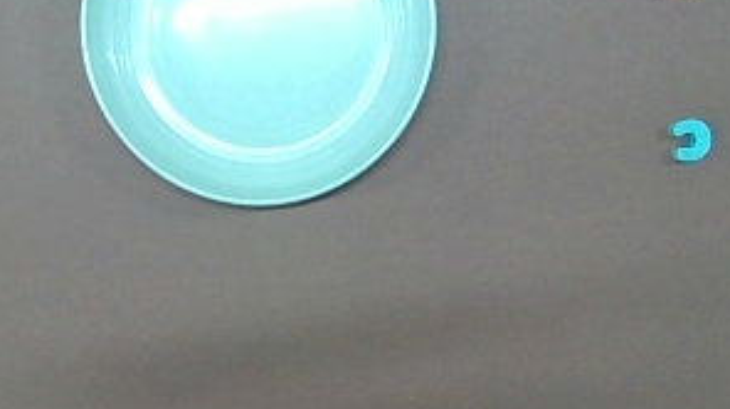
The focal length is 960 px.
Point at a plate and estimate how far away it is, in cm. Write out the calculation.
Position in the image: (257, 16)
Edges: (82, 25), (435, 25)
Span in pixels = 435 - 82 = 353 px
Real span ~ 19.6 cm
Depth = focal length * real span / span in pixels = 960 * 19.6 / 353 = 53.3 cm
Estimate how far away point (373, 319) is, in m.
0.572
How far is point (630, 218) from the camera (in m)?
0.563
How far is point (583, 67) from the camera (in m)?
0.554
